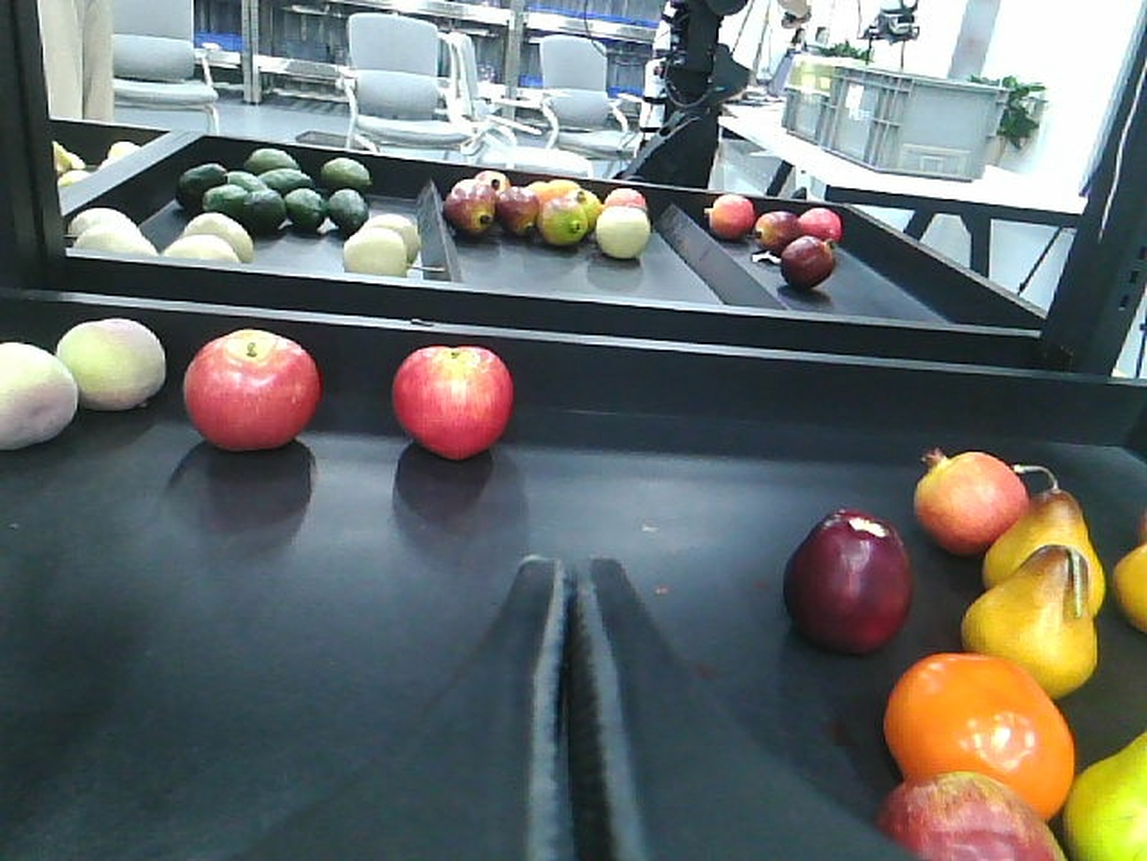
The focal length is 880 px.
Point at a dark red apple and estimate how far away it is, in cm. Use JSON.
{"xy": [850, 569], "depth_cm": 53.5}
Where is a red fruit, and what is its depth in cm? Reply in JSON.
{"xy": [970, 494], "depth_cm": 66.1}
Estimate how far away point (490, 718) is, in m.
0.08
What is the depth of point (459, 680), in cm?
8.4
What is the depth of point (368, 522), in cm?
63.5
